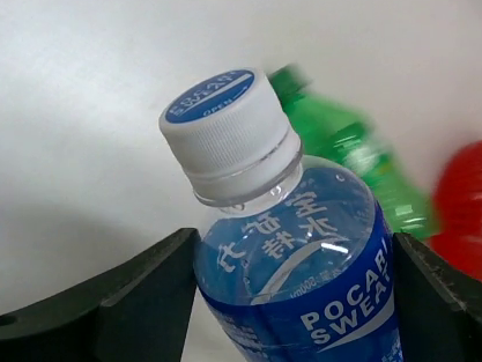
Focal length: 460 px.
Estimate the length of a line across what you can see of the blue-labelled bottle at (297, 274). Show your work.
Physical size: about 5.4 cm
Endpoints: (204, 297), (391, 251)
Apparent size = sqrt((391 - 204)^2 + (297 - 251)^2) = 193 px
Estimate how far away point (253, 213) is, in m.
0.123
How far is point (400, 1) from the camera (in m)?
0.409
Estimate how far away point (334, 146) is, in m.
0.300
